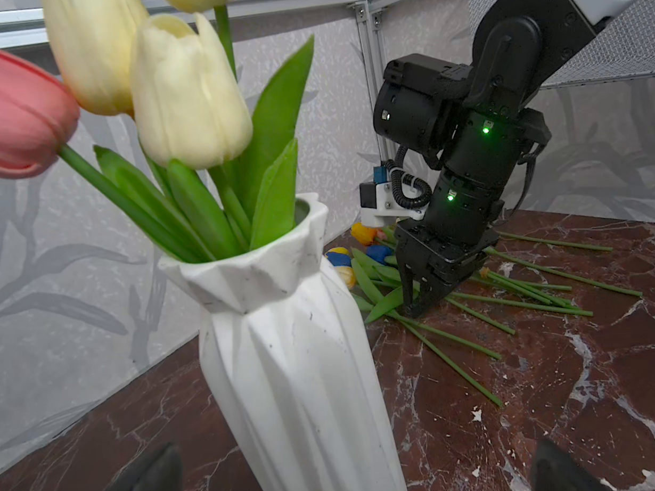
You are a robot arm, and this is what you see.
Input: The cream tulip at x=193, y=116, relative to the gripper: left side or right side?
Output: The cream tulip at x=193, y=116? left.
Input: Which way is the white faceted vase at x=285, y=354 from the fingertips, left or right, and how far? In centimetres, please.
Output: Best guess: 2.7 cm to the left.
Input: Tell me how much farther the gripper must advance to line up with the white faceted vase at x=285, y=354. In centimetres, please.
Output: 5.2 cm along the approach axis.
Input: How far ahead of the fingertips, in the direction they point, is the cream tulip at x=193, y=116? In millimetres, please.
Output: 55 mm in the pointing direction.
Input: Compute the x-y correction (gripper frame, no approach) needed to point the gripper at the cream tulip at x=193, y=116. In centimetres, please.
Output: It's 4.8 cm to the left and 7.4 cm up.
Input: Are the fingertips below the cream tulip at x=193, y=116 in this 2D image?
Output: Yes.
